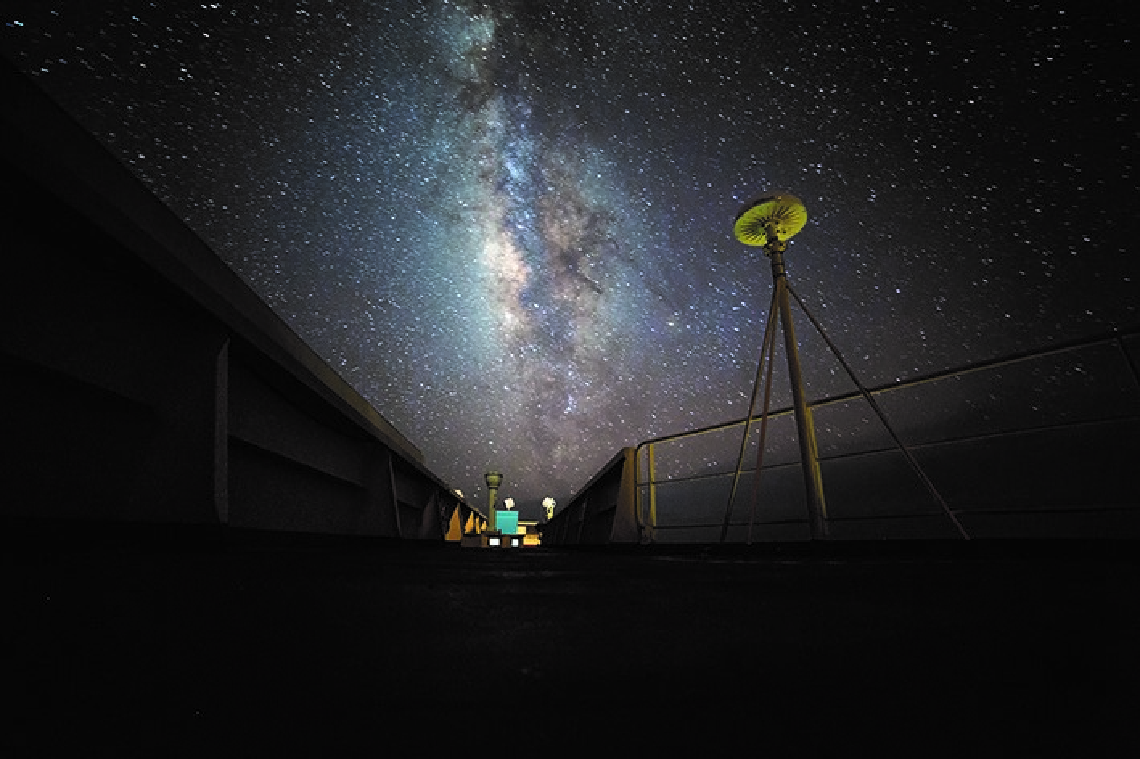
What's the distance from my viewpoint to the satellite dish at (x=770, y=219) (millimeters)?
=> Roughly 4505 millimeters from the viewpoint.
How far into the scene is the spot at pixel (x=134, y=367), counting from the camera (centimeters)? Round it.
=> 207 centimeters or so.
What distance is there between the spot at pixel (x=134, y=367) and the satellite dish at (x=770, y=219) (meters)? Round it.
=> Roughly 4.06 meters.
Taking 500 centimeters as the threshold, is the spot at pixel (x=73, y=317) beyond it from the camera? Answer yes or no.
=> no
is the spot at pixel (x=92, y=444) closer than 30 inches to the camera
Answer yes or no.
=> no
